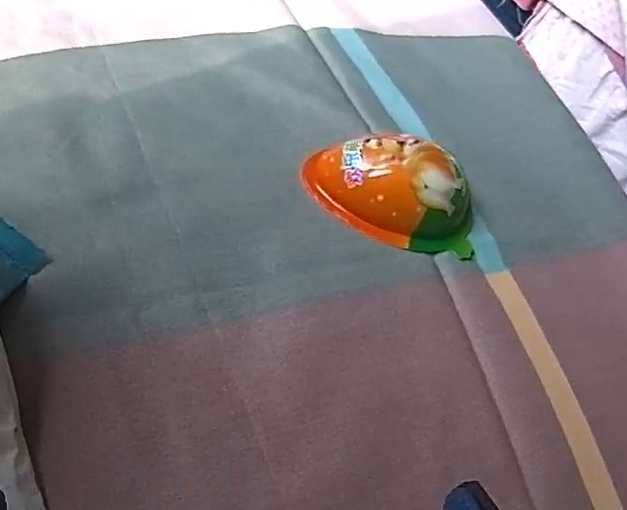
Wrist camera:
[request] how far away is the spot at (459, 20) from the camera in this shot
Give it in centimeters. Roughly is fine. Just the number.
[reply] 36
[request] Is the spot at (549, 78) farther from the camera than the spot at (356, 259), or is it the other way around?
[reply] spot at (549, 78)
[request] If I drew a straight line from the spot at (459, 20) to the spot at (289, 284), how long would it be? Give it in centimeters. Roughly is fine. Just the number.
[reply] 24
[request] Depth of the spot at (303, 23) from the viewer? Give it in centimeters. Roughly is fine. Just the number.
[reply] 30
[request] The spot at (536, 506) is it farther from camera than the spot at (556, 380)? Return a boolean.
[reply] false
